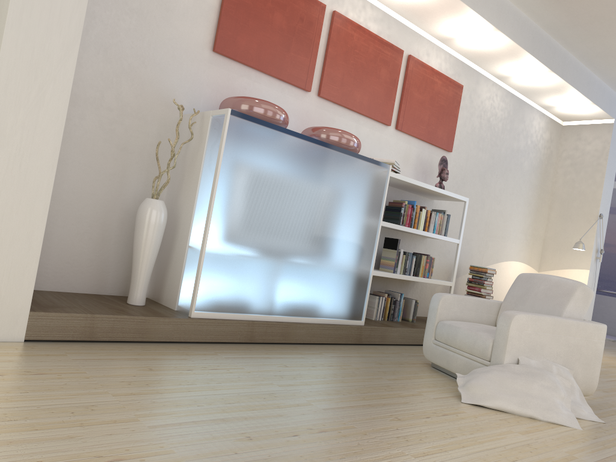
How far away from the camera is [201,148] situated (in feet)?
12.1

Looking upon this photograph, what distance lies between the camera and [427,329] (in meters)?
4.21

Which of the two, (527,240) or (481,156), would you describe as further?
(527,240)

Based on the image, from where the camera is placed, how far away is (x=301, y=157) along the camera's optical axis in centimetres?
394

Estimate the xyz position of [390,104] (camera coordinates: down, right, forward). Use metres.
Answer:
(-1.29, 0.85, 5.45)

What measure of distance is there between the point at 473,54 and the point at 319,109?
92.5 inches

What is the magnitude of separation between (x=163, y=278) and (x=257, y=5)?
231 centimetres

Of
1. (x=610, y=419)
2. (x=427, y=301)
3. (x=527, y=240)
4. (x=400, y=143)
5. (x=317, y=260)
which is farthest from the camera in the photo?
(x=527, y=240)

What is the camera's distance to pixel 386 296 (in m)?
5.19

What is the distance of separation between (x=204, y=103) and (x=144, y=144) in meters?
0.59

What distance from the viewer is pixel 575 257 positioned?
759 centimetres

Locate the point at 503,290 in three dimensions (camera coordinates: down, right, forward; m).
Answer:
(0.82, 2.69, 7.35)

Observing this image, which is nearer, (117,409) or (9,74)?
(117,409)

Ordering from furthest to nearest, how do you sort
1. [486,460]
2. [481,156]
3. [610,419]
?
[481,156] → [610,419] → [486,460]

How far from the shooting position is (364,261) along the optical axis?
449cm

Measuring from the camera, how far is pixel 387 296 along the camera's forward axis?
520 centimetres

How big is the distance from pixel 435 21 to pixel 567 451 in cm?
432

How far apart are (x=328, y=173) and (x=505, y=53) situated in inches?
123

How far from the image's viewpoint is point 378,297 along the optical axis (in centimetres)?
509

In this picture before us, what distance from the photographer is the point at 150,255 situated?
3.56 m

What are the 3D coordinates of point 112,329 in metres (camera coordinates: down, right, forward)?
(0.57, -1.14, 3.11)

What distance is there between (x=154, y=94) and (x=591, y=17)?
4.53 m

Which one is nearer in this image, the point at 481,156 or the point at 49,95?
the point at 49,95
